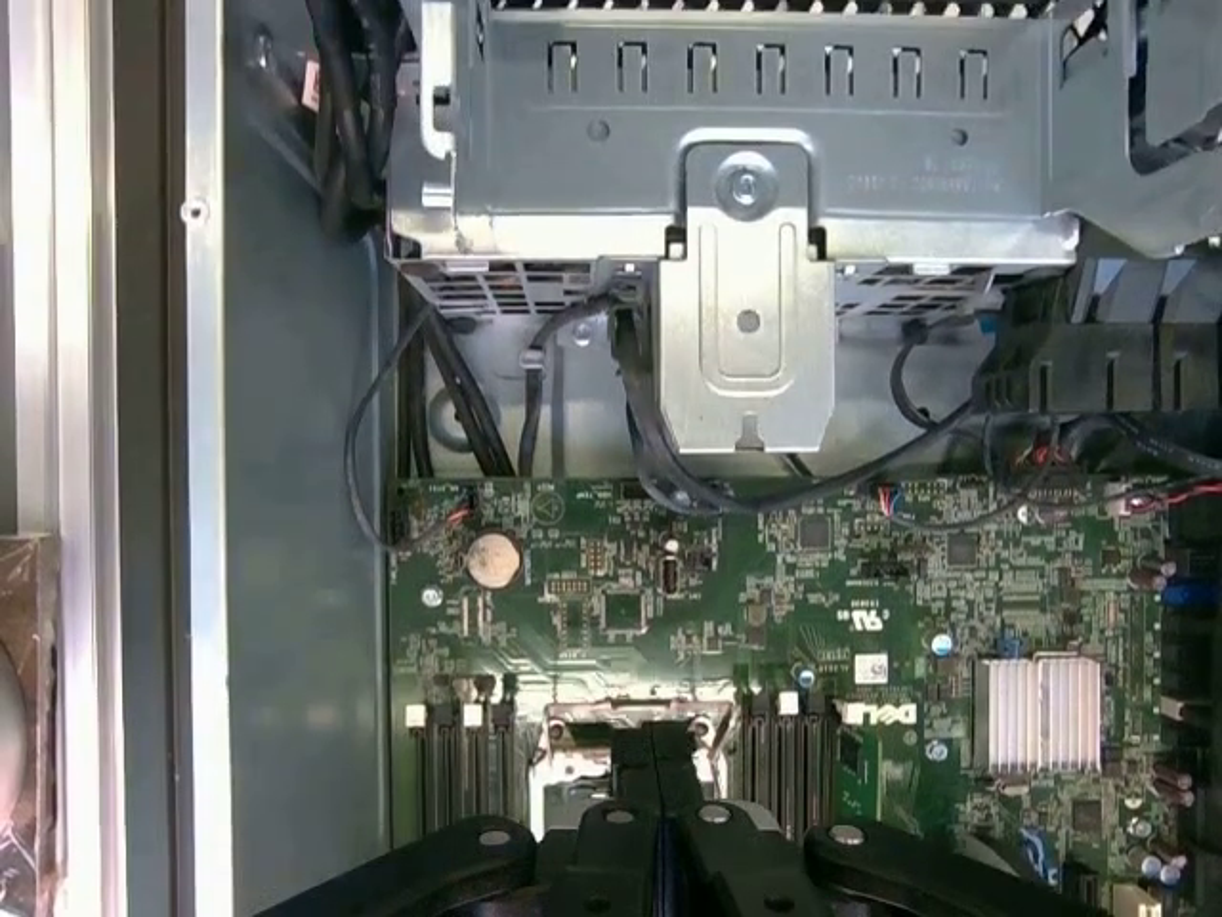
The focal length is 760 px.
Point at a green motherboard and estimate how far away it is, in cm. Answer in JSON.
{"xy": [566, 610], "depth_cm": 28.8}
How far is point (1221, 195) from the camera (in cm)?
15.3
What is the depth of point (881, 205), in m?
0.21
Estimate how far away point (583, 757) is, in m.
0.28
